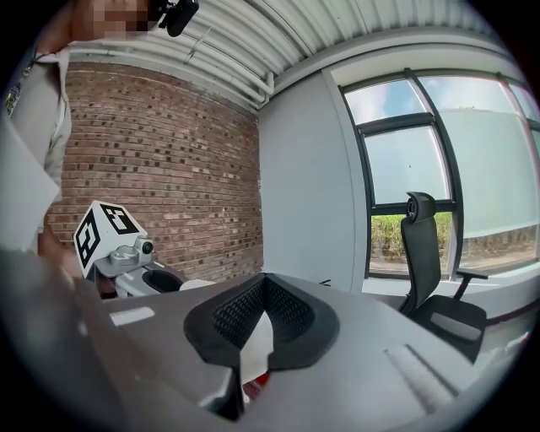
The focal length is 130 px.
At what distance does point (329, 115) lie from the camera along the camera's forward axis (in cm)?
100.4

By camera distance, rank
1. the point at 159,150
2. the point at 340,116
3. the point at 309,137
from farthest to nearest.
1. the point at 309,137
2. the point at 340,116
3. the point at 159,150

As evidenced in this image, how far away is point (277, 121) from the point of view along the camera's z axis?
144.1 centimetres

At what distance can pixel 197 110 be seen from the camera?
3.306 ft

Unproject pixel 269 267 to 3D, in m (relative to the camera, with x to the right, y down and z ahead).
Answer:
(0.032, 0.698, 1.541)

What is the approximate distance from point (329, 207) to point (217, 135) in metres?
1.34

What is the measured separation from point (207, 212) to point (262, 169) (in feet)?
2.96

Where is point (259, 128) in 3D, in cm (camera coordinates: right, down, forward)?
(-11.0, -121.1, 166.3)

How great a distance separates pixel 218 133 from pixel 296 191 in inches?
41.18

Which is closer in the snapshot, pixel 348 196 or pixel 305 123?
pixel 348 196

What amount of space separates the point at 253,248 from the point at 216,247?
480 mm

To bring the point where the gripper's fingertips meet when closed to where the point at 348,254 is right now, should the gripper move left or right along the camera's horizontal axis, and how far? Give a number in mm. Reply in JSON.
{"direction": "right", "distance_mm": 689}

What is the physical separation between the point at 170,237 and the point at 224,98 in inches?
66.14

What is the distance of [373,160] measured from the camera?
1.00 meters

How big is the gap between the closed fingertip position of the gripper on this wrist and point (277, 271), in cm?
150.8

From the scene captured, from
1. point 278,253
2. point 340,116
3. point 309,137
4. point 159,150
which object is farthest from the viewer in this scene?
point 278,253

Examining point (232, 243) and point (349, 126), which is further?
point (232, 243)

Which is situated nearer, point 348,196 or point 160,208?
point 160,208

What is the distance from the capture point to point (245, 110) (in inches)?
58.65

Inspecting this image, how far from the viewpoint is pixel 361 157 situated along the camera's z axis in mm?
1045

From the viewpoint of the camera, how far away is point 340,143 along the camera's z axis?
0.97 meters

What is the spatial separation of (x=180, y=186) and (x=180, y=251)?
1.778ft

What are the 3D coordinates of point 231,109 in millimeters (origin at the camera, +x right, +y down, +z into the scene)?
(-444, -1289, 1319)

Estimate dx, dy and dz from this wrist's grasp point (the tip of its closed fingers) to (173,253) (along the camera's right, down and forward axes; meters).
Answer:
(-0.749, 0.283, 0.764)

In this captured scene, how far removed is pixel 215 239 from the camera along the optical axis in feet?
3.81

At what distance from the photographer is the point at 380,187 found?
0.97 meters

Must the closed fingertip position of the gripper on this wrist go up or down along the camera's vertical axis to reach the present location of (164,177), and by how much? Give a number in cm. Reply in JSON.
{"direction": "up", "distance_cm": 32.9}
